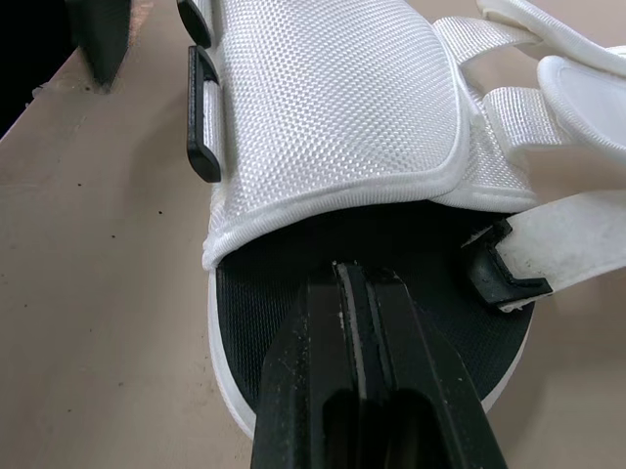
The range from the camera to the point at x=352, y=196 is 3 inches.
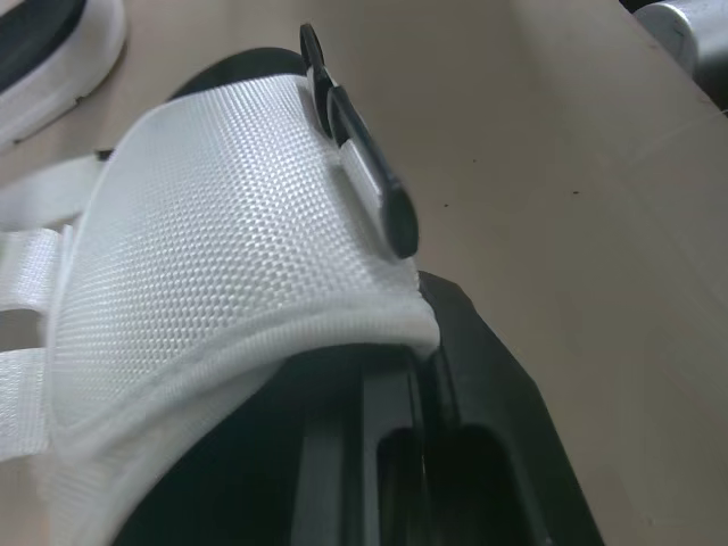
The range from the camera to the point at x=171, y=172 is 4 inches.
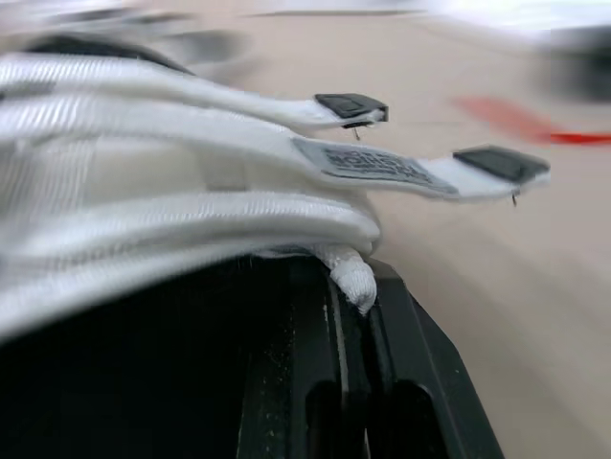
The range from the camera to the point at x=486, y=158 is 4 inches.
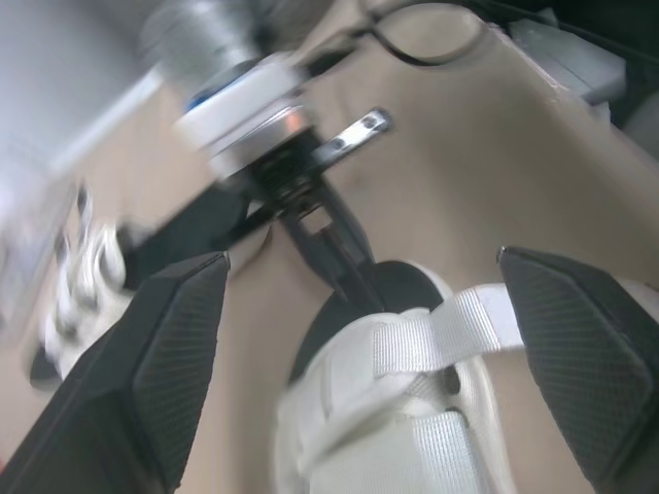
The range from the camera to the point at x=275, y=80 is 6 inches.
